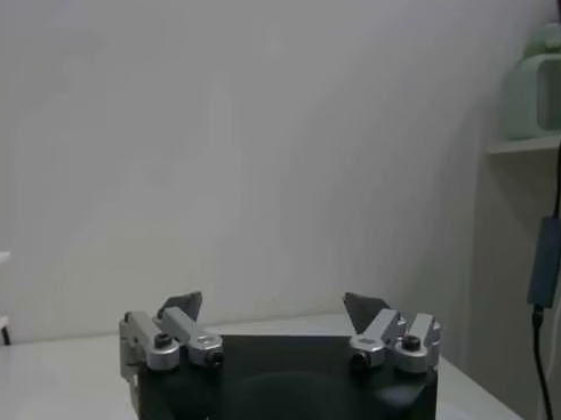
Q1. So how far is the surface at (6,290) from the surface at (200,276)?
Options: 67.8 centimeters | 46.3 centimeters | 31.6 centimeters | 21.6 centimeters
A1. 31.6 centimeters

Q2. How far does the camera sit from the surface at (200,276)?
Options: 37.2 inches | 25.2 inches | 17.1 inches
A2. 25.2 inches

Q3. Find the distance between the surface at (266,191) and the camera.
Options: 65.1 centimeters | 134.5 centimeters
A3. 65.1 centimeters

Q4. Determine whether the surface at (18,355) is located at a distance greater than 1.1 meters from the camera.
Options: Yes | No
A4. No

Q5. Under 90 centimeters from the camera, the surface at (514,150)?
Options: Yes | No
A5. Yes

